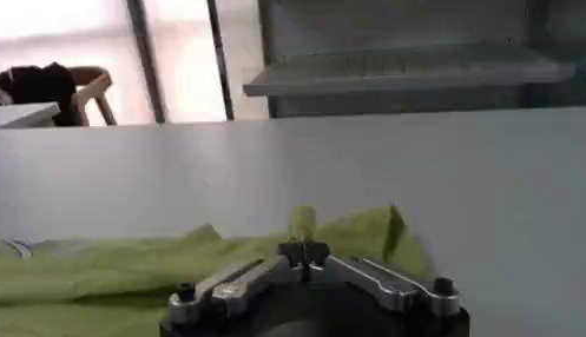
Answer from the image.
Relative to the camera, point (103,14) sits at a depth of one thousand eight hundred seventy millimetres.
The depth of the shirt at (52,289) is two hundred eighty-eight millimetres.
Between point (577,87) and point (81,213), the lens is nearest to point (81,213).
